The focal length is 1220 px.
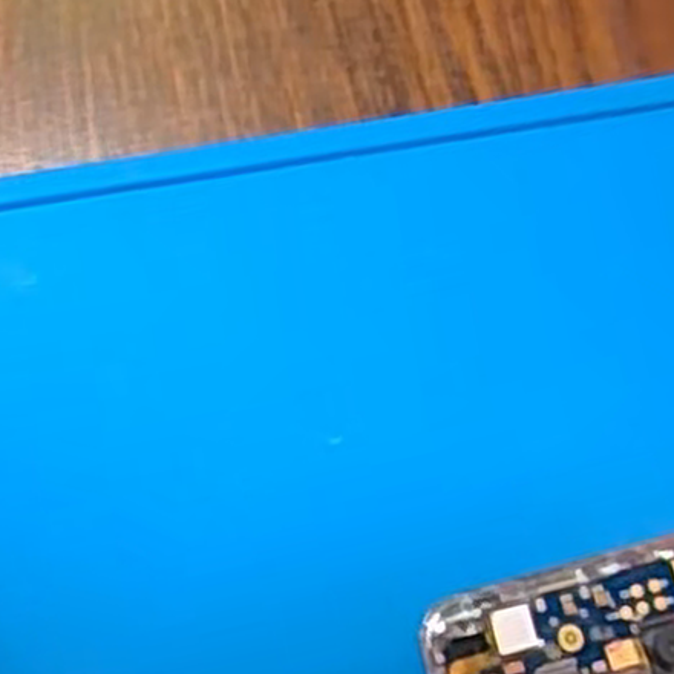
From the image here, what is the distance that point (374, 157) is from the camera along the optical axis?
0.217m

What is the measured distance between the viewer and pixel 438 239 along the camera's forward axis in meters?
0.219

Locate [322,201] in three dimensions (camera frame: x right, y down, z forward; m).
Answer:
(-0.003, -0.024, 0.216)

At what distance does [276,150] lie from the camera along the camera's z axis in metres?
0.215

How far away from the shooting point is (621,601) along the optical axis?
0.197m

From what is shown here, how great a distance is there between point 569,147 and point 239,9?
0.066m

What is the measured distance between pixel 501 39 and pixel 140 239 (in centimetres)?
7.8

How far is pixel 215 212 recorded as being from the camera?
0.701ft

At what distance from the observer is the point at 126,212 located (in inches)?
8.32

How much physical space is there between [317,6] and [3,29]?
59mm

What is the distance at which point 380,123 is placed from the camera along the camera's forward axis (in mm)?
217

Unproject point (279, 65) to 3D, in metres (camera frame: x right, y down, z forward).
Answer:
(-0.011, -0.050, 0.221)

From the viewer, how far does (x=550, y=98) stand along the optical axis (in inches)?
8.70

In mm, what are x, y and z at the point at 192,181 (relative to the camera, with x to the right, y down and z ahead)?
(-26, -28, 212)

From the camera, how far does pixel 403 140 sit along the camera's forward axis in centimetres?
21.7
